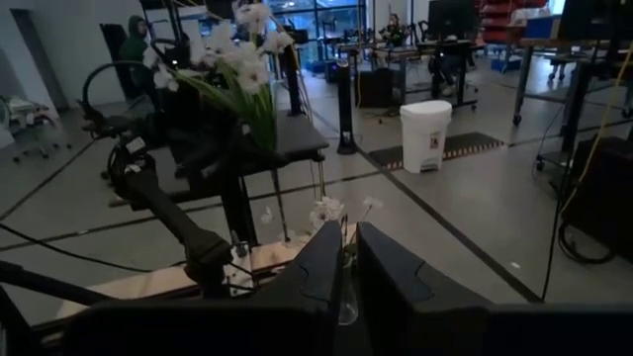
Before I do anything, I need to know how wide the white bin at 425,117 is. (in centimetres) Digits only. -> 36.6
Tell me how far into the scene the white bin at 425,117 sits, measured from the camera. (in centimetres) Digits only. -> 274.5
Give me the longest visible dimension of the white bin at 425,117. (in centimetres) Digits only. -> 62.2
